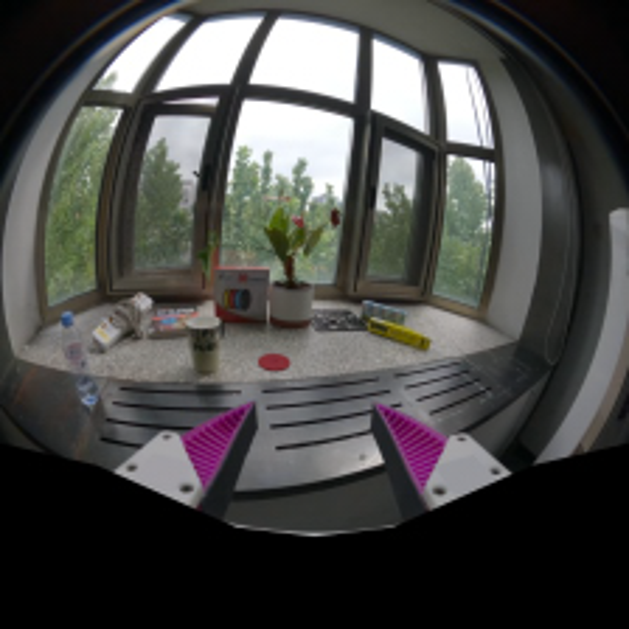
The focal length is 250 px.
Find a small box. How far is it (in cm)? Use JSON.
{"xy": [240, 296], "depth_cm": 89.3}
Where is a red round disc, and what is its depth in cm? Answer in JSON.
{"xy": [270, 360], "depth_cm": 67.9}
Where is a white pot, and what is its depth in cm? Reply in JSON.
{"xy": [290, 307], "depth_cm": 89.5}
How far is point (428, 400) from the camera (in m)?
0.569
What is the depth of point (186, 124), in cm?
80.7
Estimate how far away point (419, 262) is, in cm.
145.2
